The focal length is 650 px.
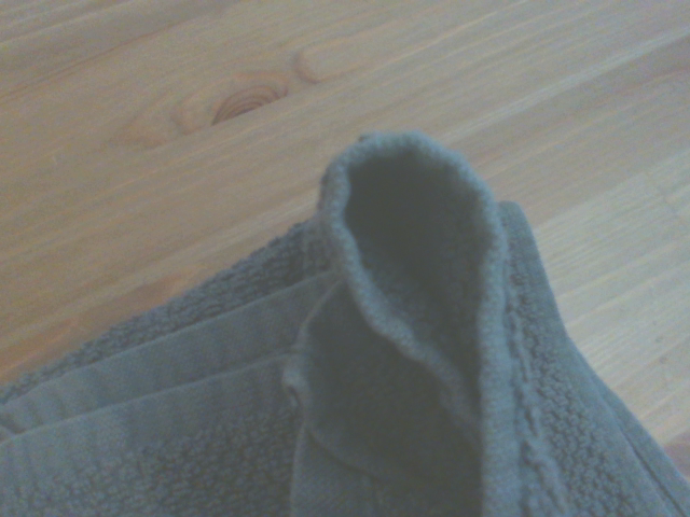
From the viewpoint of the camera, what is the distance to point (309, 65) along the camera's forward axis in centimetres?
27.3

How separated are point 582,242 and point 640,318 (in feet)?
0.12

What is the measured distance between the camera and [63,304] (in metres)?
0.23

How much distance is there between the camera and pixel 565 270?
0.864ft

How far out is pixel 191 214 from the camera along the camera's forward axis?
0.805 ft

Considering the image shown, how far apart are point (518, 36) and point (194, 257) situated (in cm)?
17.6

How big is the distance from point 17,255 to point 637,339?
234 mm

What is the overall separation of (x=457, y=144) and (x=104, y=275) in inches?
5.86

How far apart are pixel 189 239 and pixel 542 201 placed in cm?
14.4

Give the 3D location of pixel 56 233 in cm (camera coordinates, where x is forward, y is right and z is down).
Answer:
(23.5, -10.2, -1.2)

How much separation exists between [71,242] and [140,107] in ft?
0.20

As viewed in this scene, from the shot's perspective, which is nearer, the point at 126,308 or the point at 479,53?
the point at 126,308

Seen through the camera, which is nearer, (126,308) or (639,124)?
(126,308)

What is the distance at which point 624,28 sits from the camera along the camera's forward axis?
0.31 meters

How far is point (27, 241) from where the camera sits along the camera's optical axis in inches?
9.16

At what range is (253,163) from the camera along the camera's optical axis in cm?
25.6

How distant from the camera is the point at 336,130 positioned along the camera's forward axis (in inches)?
10.47

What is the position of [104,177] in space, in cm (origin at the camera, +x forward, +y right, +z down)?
(24.4, -8.8, -3.3)

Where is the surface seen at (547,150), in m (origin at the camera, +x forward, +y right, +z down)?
(0.279, 0.087, -0.050)

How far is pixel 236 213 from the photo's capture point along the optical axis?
0.814 feet
